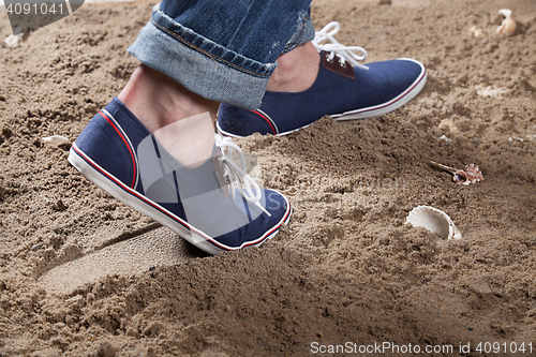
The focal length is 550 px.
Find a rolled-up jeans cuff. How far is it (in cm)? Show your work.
Position in the image: (201, 63)
Endpoints: (139, 33), (264, 93)
Apparent span = √((264 - 139)² + (93 - 33)²) = 139 px
Real span ≈ 14.1 cm
Distance = focal length · real span / apparent span = 550 · 14.1 / 139 = 55.8 cm
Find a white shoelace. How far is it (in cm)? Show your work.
Position in the image: (238, 173)
Endpoints: (218, 134), (268, 216)
Apparent span = √((268 - 218)² + (216 - 134)²) = 96 px
Real span ≈ 11.7 cm
Distance = focal length · real span / apparent span = 550 · 11.7 / 96 = 67.0 cm
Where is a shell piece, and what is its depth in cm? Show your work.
Position in the image: (433, 222)
Endpoints: (411, 211), (461, 234)
Apparent span = √((461 - 411)² + (234 - 211)²) = 55 px
Real span ≈ 7.2 cm
Distance = focal length · real span / apparent span = 550 · 7.2 / 55 = 72.0 cm
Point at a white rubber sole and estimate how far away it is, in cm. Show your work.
Position in the image: (161, 210)
Endpoints: (69, 161), (259, 244)
Apparent span = √((259 - 69)² + (244 - 161)²) = 207 px
Real span ≈ 23.0 cm
Distance = focal length · real span / apparent span = 550 · 23.0 / 207 = 61.1 cm
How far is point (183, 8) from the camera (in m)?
0.55
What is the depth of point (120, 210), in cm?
73.9
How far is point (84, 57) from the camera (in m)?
0.99
